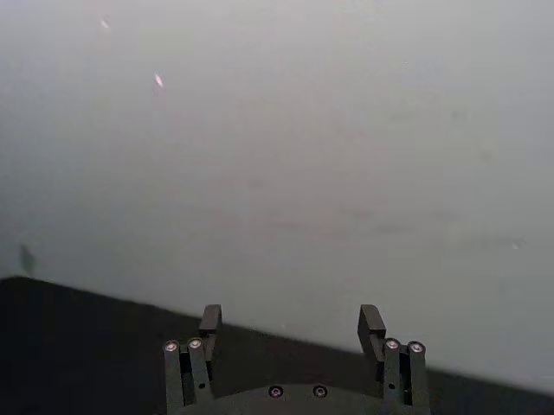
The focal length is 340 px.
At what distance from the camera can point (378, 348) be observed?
13.9 cm

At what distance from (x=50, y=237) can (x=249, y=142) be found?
0.514 meters

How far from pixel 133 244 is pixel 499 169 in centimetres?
52.5

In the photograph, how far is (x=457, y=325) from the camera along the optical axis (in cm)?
37.2

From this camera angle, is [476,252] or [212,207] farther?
[212,207]

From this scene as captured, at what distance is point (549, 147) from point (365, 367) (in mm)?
292

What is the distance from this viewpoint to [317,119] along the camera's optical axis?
0.376m

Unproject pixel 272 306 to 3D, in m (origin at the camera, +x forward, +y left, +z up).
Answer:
(0.480, 0.004, -0.139)

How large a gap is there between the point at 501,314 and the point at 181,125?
0.437 m

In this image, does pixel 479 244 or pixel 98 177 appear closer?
pixel 479 244

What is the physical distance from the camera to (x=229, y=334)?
48.6 cm

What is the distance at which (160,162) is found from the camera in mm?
495

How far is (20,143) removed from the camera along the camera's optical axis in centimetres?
63.3

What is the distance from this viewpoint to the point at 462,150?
32.1 cm

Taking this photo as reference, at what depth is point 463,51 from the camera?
0.981ft

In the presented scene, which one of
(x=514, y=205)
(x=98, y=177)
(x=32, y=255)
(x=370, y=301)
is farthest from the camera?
(x=32, y=255)

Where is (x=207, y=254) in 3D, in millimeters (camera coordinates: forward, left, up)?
(506, 100, -70)

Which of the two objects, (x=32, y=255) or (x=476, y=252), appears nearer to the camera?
(x=476, y=252)

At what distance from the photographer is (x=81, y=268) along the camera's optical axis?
0.664m

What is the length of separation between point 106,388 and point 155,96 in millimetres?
378

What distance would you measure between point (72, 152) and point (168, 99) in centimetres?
23.9

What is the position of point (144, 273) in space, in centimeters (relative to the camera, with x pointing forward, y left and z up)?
(58.3, 22.2, -11.3)

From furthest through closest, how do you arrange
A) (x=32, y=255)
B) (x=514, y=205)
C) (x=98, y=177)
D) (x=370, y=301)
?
1. (x=32, y=255)
2. (x=98, y=177)
3. (x=370, y=301)
4. (x=514, y=205)
